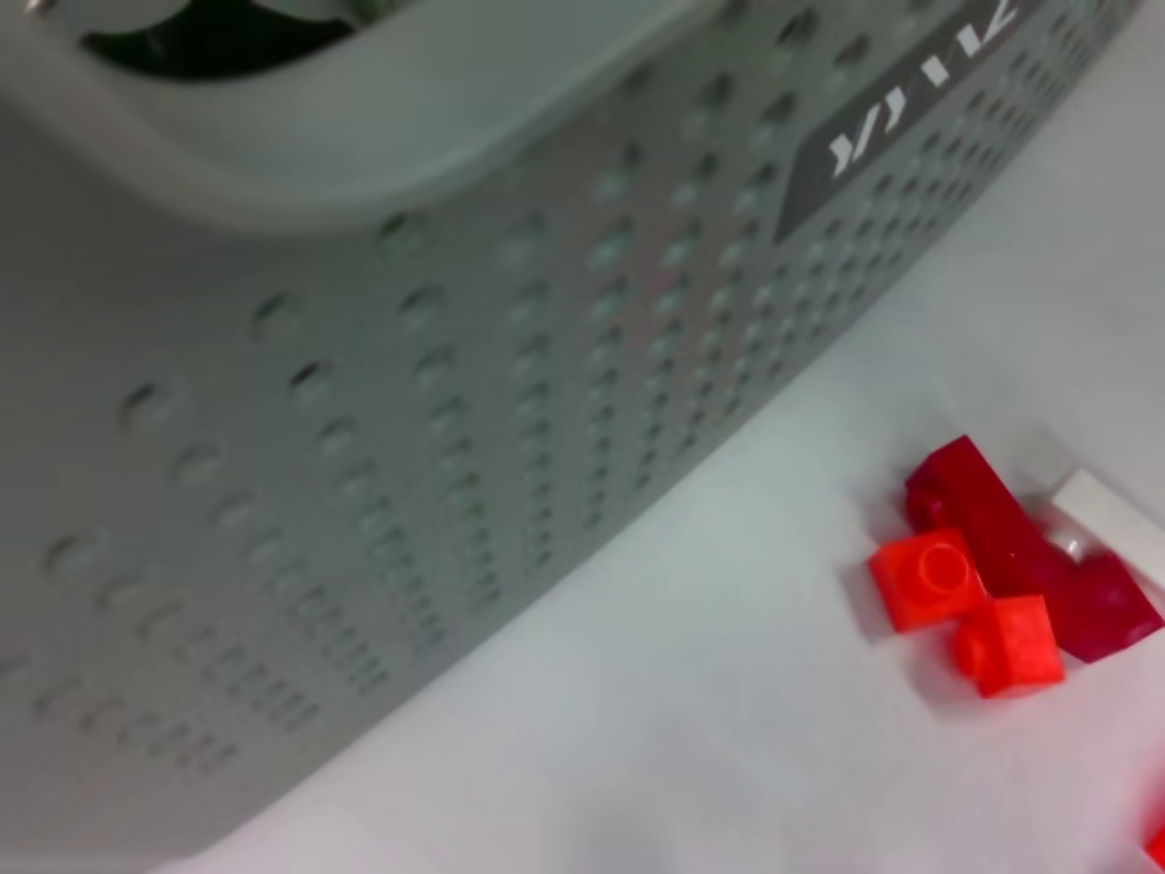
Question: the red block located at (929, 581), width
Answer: 1.7 centimetres

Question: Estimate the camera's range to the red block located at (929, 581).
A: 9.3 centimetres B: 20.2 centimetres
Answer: B

